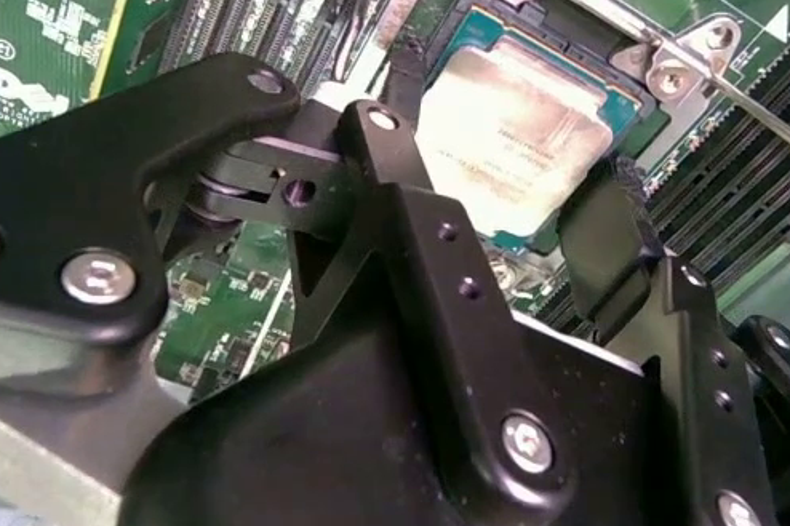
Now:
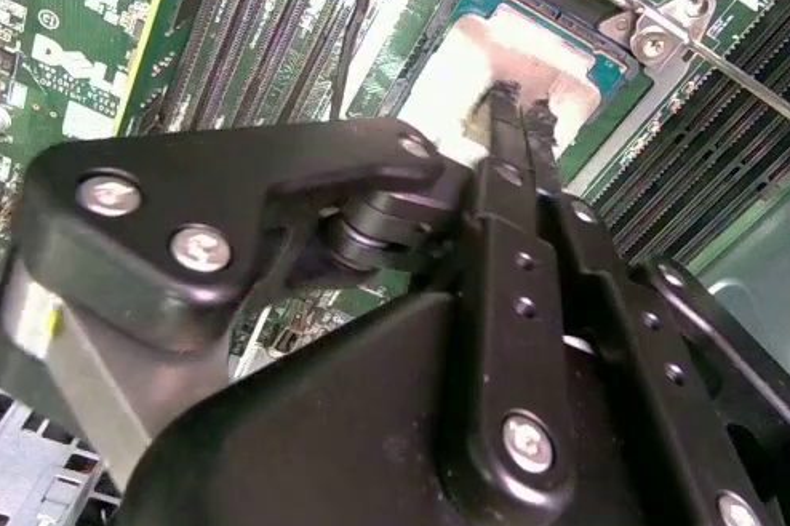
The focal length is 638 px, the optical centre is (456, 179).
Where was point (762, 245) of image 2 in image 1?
[785, 291]
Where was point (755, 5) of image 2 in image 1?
[784, 36]
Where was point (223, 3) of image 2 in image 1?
[195, 33]
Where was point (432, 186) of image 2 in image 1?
moved
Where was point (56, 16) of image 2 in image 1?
[12, 46]
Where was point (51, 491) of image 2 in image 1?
out of view
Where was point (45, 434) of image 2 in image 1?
hidden
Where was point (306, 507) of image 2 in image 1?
on the gripper
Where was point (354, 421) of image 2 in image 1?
on the gripper
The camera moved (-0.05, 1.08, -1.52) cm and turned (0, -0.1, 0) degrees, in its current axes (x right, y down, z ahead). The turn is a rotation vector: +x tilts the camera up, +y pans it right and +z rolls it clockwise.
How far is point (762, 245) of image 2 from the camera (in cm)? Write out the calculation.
In image 1: (785, 291)
Lens distortion: small
Without the rotation = (785, 291) rotated by (0, 0.1, 0) degrees = (786, 291)
Parallax in y = 291 - 245 = 46 px
Pixels from centre = 291 - 179 = 112 px
Depth = (focal length * move down - pixels from centre * move ahead) / parallax = (638 * 1.08 - 112 * (-1.52)) / 46 = (689.04 - (-170.24)) / 46 = 859.28 / 46 = 18.7 cm
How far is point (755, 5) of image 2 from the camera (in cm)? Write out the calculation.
In image 1: (784, 36)
Lens distortion: small
Without the rotation = (784, 36) rotated by (0, 0.1, 0) degrees = (785, 36)
Parallax in y = 36 - 5 = 31 px
Pixels from centre = 36 - 179 = -143 px
Depth = (focal length * move down - pixels from centre * move ahead) / parallax = (638 * 1.08 - (-143) * (-1.52)) / 31 = (689.04 - 217.36) / 31 = 471.68 / 31 = 15.2 cm
